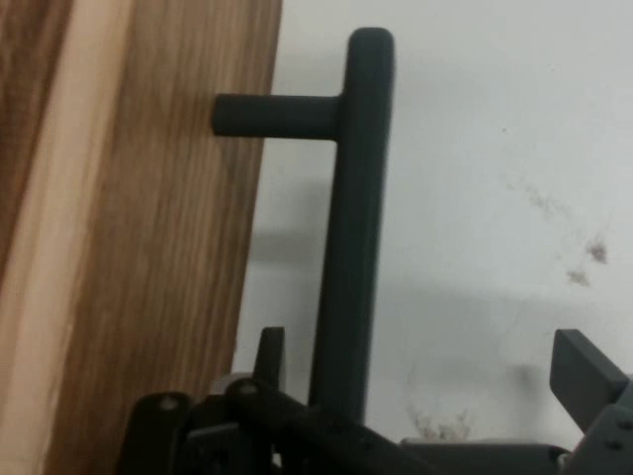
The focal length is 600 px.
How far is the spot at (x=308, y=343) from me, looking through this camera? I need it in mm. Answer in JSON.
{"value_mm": 237}

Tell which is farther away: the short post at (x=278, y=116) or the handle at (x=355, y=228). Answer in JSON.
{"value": "short post"}

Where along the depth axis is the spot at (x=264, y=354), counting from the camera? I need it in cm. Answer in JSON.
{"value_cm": 15.6}

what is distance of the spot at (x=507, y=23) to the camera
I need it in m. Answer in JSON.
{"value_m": 0.255}

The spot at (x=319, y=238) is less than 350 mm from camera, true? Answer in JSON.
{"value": true}

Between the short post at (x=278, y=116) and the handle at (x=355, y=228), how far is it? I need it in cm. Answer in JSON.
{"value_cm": 4.7}

